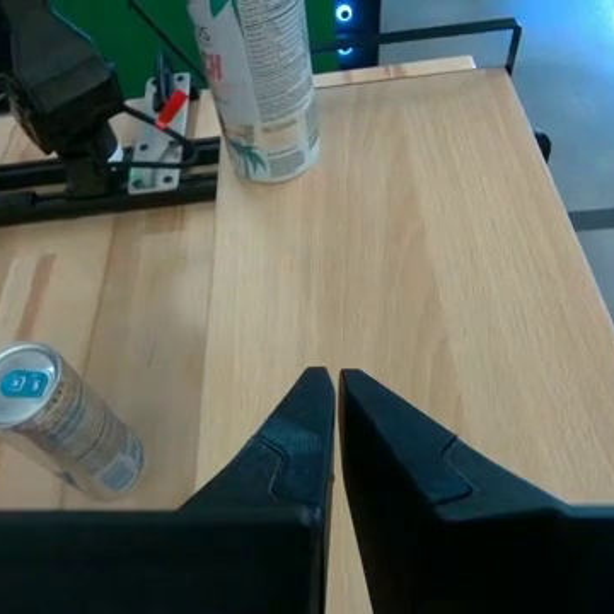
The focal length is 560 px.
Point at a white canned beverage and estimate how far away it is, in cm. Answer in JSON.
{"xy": [251, 31], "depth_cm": 26.5}
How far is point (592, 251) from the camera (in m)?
1.436
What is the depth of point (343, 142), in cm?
35.6
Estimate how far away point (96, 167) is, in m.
0.523
